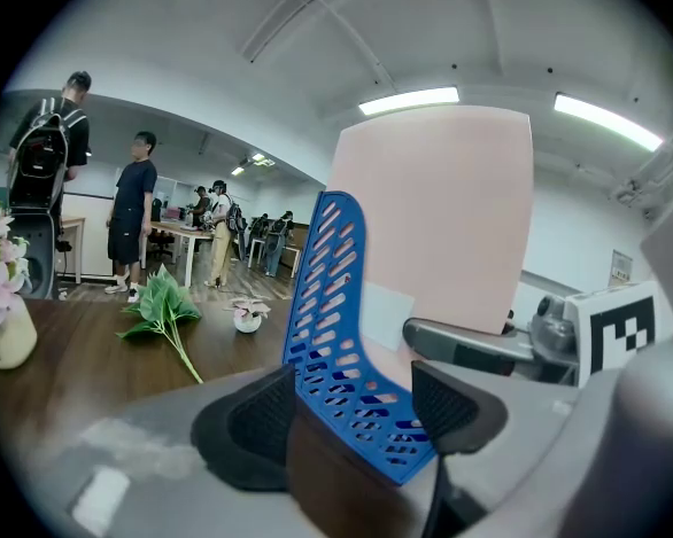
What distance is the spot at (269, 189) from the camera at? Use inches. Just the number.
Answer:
185.6
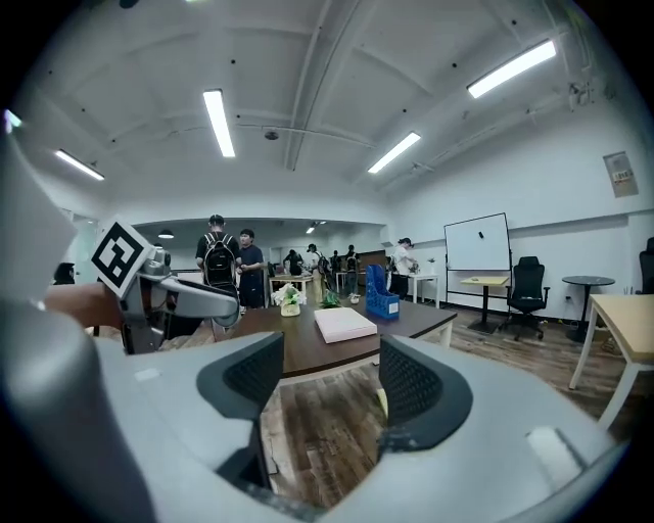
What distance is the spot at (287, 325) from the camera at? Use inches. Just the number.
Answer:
30.9
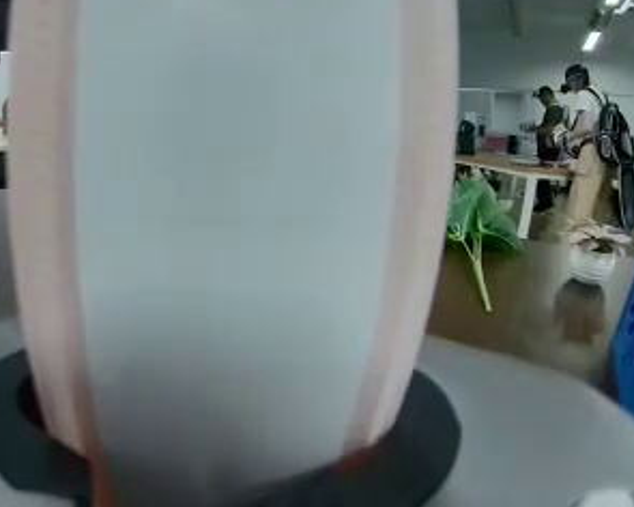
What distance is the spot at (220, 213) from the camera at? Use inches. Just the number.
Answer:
1.6
